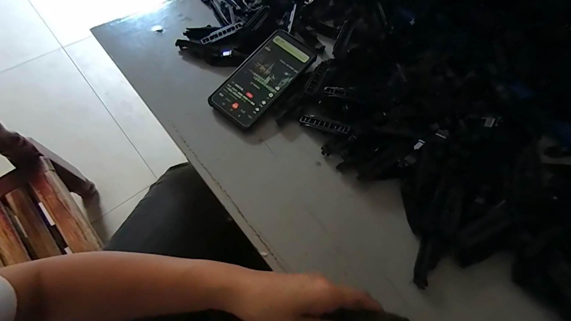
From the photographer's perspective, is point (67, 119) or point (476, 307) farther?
point (67, 119)

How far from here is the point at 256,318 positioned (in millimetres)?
227

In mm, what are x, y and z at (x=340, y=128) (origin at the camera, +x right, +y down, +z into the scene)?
(76, -44, 384)

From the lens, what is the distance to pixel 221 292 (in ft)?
0.77

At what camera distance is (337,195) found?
0.37 metres

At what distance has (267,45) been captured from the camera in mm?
432

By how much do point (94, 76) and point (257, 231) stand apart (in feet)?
3.92

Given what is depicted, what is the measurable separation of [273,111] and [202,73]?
140 mm

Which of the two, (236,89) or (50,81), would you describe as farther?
(50,81)

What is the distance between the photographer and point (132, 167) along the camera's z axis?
3.324 ft

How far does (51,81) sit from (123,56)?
1.02 meters

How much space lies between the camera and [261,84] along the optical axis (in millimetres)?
410

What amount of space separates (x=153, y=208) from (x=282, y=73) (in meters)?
0.30

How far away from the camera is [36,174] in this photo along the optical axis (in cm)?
62.3

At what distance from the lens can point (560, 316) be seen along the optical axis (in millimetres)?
303

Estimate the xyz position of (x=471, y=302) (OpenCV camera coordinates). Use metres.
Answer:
(0.206, 0.157, 0.306)

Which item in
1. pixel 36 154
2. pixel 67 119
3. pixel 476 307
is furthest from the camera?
pixel 67 119

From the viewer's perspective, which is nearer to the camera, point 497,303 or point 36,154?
point 497,303

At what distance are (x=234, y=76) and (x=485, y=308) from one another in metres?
0.43

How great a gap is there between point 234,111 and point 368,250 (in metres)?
0.26

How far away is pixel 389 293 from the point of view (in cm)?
30.8

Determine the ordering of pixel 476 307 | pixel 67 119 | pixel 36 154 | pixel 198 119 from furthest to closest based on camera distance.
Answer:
1. pixel 67 119
2. pixel 36 154
3. pixel 198 119
4. pixel 476 307

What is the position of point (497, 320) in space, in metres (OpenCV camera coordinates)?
(0.231, 0.174, 0.301)
